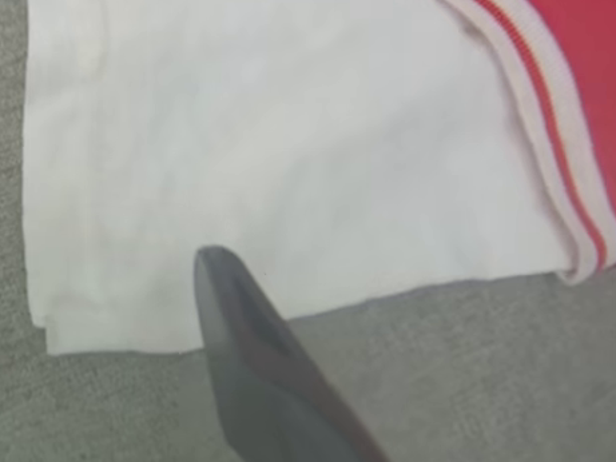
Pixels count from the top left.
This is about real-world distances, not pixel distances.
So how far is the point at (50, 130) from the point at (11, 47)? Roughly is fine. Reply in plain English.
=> That's roughly 2cm.
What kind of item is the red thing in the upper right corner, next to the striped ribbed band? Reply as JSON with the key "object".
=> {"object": "garment"}
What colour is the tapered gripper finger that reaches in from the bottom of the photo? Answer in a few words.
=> Dark grey
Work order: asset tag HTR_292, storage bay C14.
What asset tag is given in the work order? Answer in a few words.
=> HTR_292
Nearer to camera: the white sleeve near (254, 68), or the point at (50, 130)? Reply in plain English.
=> The point at (50, 130) is closest.
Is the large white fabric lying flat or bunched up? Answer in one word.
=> Flat
